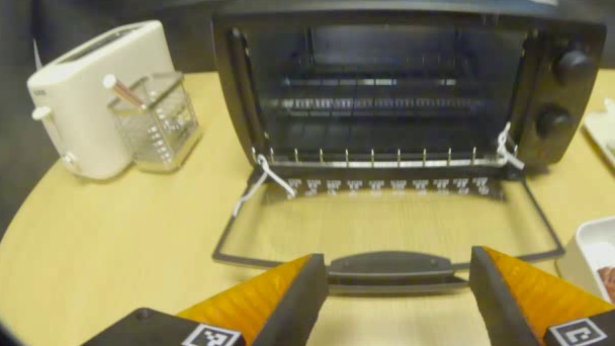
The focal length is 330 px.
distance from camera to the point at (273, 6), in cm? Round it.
22 centimeters
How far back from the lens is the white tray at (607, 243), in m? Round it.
0.19 meters
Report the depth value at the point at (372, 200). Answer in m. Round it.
0.32 meters
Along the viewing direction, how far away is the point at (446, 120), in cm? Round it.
36 centimeters
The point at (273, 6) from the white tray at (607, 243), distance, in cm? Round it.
38 centimeters
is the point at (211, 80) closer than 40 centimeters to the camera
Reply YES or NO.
NO
